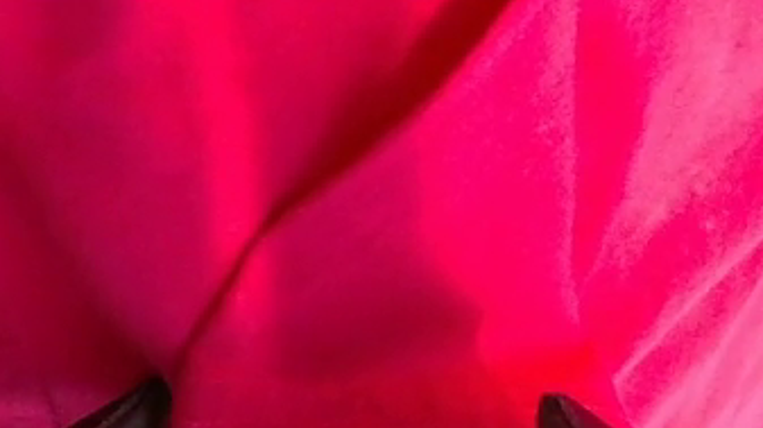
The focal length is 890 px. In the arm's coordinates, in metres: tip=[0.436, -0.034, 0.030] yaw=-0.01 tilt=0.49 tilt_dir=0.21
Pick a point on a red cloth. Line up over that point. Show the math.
Red cloth: pixel (352, 89)
Spot straight below the gripper: (333, 374)
Error right in the picture ~ 0.011 m
Error up in the picture ~ 0.048 m
Picture right, in the arm's axes = (cos(yaw), sin(yaw)) = (cos(-0.01), sin(-0.01)) = (1.000, -0.010)
Picture up, in the arm's axes = (-sin(yaw), cos(yaw)) = (0.010, 1.000)
Move = error right * picture right + error up * picture up = 0.011 * (1.000, -0.010) + 0.048 * (0.010, 1.000) = (0.011, 0.048) m
Target = tip + move = (0.436, -0.034) + (0.011, 0.048) = (0.447, 0.014) m
Length of the move = sqrt(0.011**2 + 0.048**2) = 0.049 m
Lined up before the move (within 0.02 m)? 0.049 >= 0.02, so no
